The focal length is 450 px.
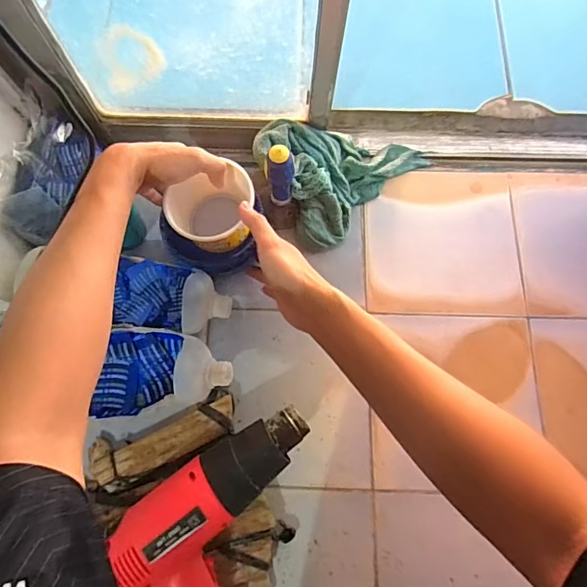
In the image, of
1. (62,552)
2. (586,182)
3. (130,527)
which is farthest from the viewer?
(586,182)

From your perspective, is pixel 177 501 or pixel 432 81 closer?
pixel 177 501

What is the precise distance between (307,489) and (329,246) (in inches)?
11.26

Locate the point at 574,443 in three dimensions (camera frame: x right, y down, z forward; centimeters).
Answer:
(32.6, 16.9, 56.5)

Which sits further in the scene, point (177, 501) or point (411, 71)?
point (411, 71)

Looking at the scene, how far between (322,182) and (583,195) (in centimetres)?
35.7

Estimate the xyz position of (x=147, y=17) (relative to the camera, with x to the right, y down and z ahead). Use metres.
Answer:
(-0.144, -0.273, 0.412)

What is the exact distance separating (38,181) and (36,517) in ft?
1.31

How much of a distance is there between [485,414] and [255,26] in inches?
15.97

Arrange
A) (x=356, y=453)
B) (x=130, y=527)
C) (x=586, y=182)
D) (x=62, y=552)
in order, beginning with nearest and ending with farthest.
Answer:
(x=62, y=552) → (x=130, y=527) → (x=356, y=453) → (x=586, y=182)

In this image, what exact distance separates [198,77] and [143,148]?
5.78 inches

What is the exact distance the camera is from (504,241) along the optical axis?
606mm

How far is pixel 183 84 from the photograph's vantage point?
1.681 ft

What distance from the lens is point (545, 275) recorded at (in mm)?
597

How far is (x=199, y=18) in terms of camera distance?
413 millimetres

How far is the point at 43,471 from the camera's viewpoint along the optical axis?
10.49 inches

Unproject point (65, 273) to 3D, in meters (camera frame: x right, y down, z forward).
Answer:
(-0.167, -0.016, 0.325)

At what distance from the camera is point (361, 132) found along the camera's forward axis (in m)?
0.65

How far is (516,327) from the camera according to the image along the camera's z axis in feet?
1.92

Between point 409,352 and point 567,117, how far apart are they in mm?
504

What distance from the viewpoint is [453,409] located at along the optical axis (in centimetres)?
36.9

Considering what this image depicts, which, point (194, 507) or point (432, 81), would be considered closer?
point (194, 507)

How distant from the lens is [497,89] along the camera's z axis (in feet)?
2.09
